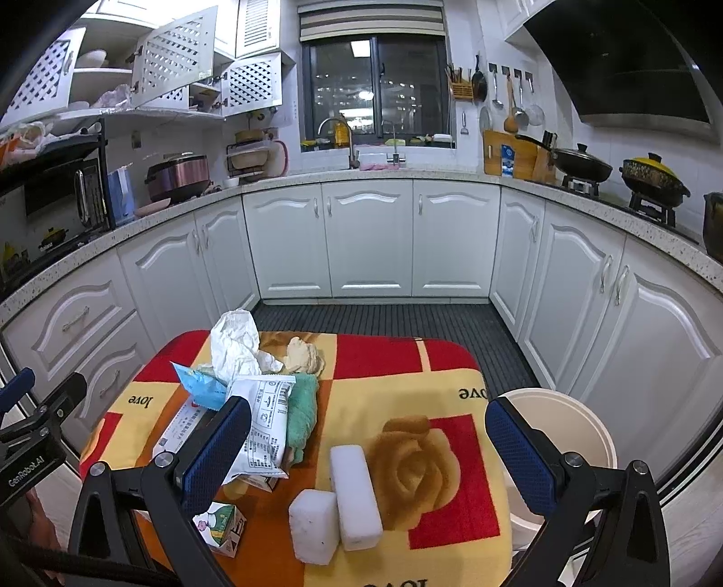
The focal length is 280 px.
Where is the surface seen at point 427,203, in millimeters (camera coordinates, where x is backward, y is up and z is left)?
(-1294, 593, -320)

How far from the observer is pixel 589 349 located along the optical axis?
2.038 ft

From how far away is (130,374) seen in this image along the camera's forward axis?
24.76 inches

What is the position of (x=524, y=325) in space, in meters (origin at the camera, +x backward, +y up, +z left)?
(-1.089, -0.019, -0.709)

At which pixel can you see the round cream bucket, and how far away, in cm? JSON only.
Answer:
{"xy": [588, 427], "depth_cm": 34.2}

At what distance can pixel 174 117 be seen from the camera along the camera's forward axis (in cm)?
84.2

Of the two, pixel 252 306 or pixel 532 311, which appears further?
pixel 252 306

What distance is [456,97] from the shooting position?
1345 mm

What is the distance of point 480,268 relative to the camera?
145.6cm

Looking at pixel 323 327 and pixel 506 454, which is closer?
pixel 506 454

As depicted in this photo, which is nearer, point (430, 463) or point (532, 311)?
point (430, 463)

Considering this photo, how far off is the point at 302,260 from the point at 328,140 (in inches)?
36.53

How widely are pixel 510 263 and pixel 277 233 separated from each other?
4.039 ft

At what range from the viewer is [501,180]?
1.144m

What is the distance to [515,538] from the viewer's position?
0.820ft

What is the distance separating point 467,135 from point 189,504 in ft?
6.878

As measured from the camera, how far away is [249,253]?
58.34 inches

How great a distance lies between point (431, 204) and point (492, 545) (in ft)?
4.568
